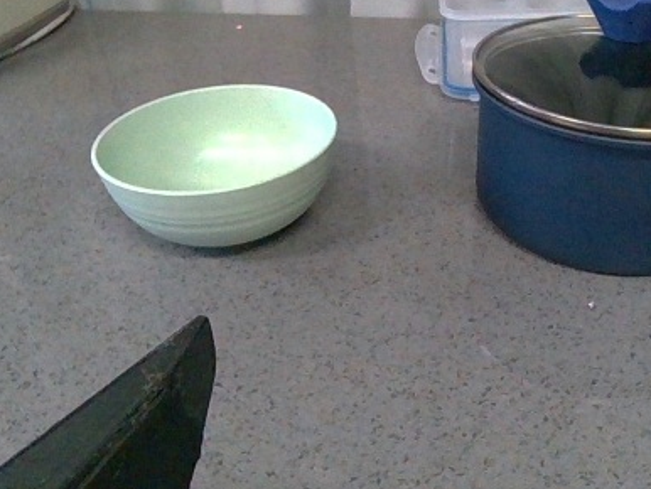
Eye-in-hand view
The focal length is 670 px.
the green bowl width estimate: 0.12 meters
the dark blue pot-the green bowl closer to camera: The dark blue pot
